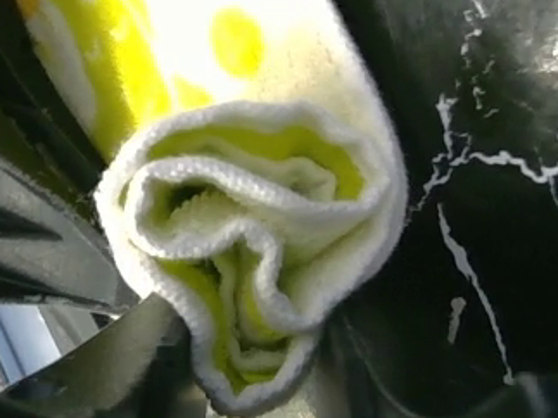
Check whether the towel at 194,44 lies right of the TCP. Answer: No.
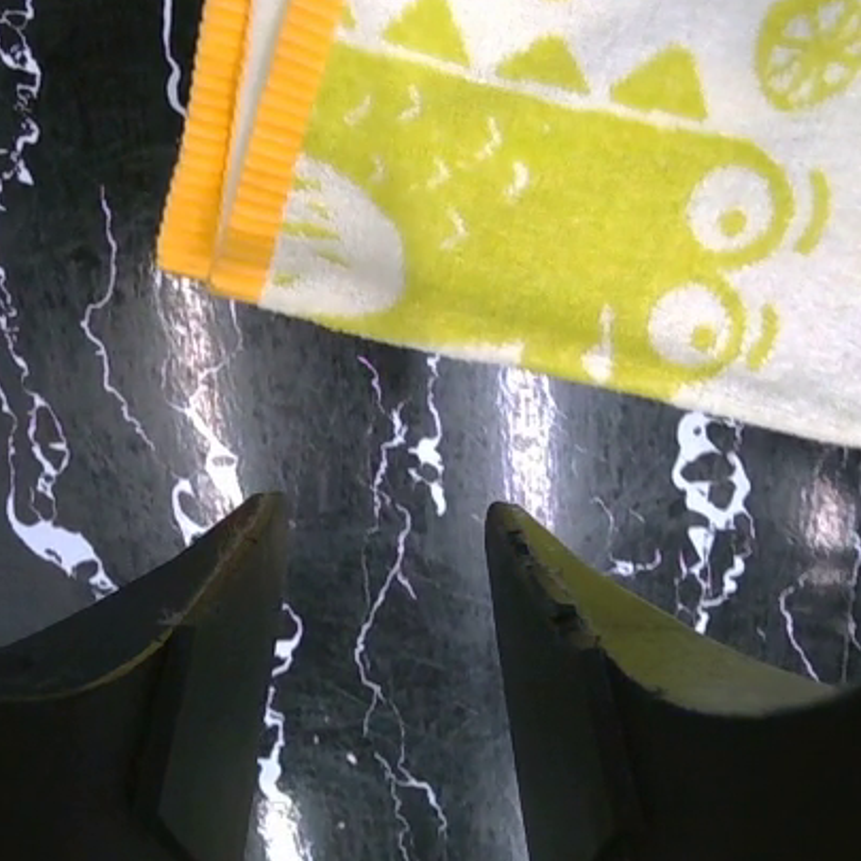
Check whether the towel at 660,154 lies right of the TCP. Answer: Yes.
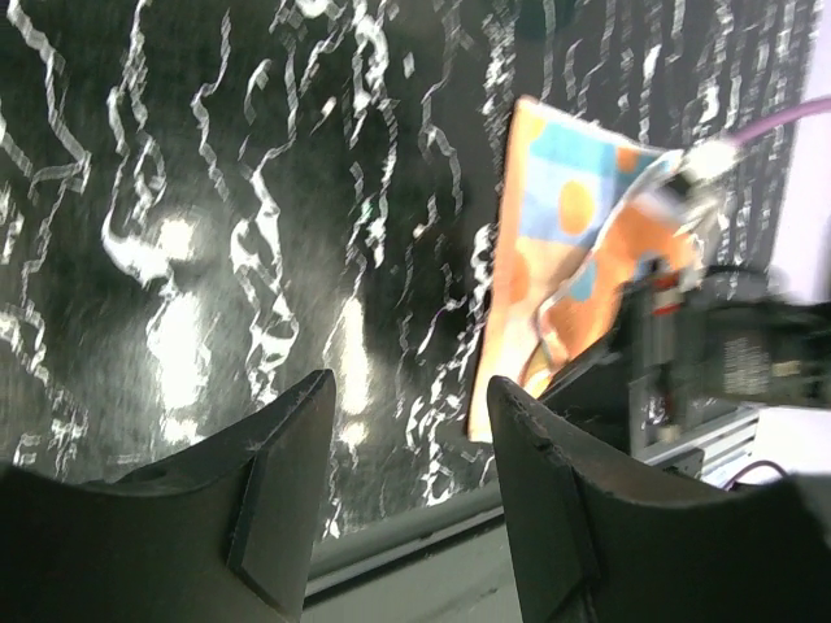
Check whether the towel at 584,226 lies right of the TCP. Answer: Yes.
